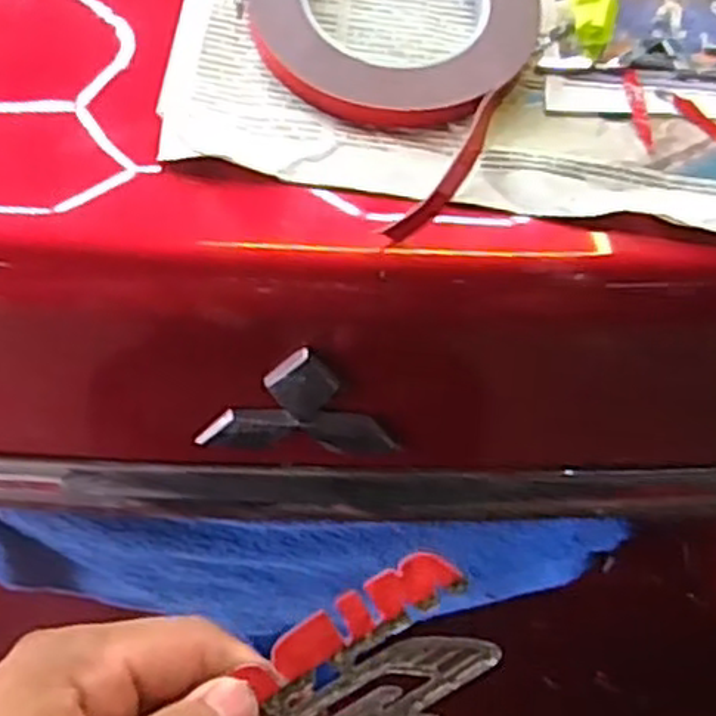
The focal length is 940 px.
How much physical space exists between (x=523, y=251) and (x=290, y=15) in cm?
14.0

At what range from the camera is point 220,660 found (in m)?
0.288

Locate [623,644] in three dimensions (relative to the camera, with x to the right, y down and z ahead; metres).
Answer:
(0.217, 0.233, 0.812)

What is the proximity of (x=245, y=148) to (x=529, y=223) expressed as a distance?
0.115 meters

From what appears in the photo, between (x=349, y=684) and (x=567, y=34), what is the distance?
0.930ft

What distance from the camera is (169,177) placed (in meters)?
0.360

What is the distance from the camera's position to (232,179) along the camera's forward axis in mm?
362

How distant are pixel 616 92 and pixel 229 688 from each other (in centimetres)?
28.4

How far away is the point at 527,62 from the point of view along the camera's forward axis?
39.5 cm

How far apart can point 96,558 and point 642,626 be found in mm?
458

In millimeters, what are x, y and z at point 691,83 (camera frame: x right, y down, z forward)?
(144, -120, 408)

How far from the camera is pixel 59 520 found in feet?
1.911

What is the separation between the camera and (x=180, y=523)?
1.957 ft

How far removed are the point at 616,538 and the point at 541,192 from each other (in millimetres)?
304

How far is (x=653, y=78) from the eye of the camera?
40.8 cm

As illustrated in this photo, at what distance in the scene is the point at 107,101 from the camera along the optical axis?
0.364 meters

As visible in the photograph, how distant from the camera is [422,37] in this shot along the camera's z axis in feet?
1.323

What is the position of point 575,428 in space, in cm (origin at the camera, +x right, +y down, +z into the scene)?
(11.9, 3.7, 53.1)
